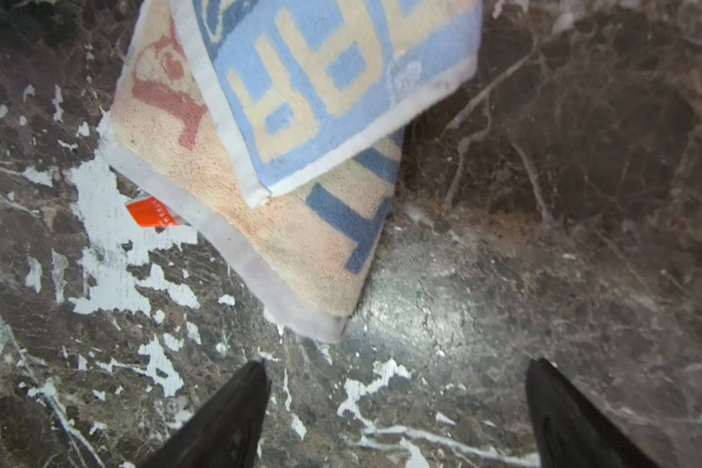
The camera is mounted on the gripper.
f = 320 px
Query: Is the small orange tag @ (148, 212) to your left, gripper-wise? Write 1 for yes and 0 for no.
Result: 1
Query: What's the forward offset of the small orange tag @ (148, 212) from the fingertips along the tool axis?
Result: The small orange tag @ (148, 212): 9.7 cm.
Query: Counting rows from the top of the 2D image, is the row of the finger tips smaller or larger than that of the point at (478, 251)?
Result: The row number is larger for the finger tips.
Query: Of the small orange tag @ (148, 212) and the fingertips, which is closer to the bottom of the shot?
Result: The fingertips are nearer the bottom of the shot than the small orange tag @ (148, 212).
